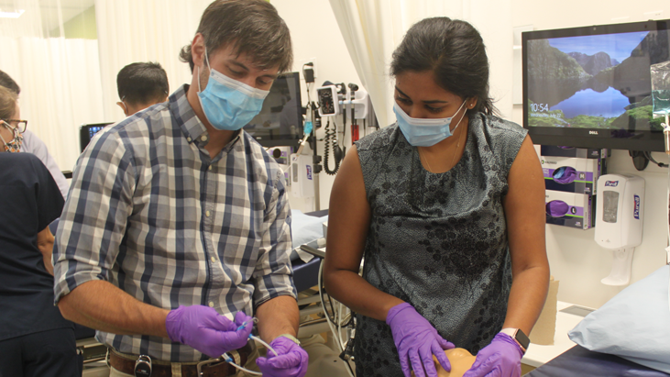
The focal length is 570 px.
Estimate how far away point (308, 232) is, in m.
2.614
